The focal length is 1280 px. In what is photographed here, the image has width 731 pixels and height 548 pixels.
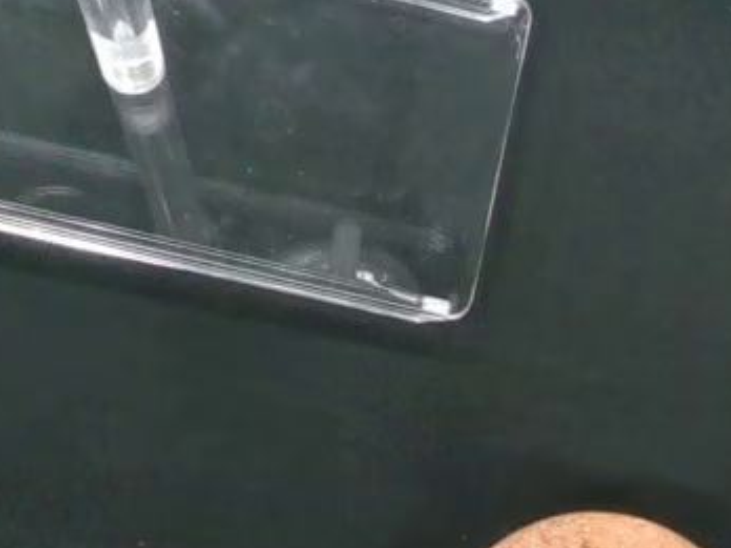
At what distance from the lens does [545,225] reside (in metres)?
0.339

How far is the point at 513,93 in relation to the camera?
34.9 cm

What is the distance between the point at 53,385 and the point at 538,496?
0.400 ft

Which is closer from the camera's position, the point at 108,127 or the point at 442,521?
the point at 442,521

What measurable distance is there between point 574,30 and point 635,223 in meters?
0.059

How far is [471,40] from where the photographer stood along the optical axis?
35.2 cm

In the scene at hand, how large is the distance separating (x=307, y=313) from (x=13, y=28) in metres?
0.108

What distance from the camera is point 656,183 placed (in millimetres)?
344

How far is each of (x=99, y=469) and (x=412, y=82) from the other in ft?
0.424

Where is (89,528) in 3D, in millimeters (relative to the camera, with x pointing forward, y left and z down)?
(310, 65, 60)

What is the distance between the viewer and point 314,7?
35.2 cm

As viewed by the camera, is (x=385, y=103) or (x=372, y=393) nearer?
(x=372, y=393)

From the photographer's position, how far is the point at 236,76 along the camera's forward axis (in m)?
0.345

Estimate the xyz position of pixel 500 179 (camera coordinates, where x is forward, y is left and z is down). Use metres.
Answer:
(0.341, -0.036, -0.025)

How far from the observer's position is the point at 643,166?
345mm

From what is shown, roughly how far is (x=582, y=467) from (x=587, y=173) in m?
0.080

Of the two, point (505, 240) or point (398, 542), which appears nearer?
point (398, 542)

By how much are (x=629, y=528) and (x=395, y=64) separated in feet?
0.457

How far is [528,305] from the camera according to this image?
0.332 meters

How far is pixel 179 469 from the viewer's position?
0.315 m

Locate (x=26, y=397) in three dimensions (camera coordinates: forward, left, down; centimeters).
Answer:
(31.8, 8.2, 3.0)
